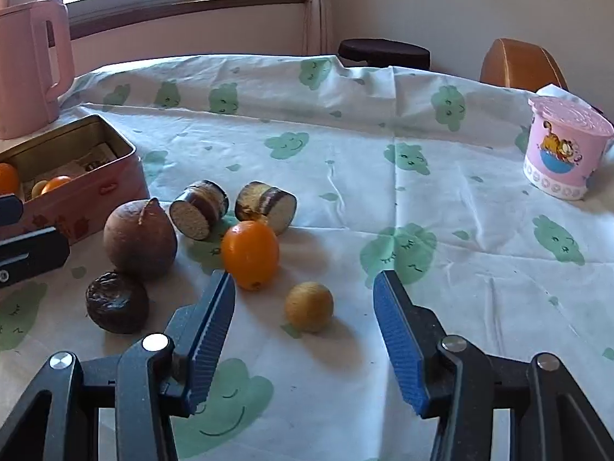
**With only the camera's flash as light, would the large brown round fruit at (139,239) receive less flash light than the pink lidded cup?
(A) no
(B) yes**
A

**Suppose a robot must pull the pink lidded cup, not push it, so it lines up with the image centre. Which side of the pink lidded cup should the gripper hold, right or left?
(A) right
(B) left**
B

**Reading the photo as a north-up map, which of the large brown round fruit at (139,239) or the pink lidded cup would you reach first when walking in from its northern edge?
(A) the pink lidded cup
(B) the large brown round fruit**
A

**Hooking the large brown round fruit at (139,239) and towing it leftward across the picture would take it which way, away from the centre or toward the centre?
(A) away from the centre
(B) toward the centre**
A

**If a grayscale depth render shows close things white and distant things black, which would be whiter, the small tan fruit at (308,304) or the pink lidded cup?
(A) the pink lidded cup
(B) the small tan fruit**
B

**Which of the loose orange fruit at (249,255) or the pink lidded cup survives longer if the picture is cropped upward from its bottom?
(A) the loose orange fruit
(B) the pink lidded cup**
B

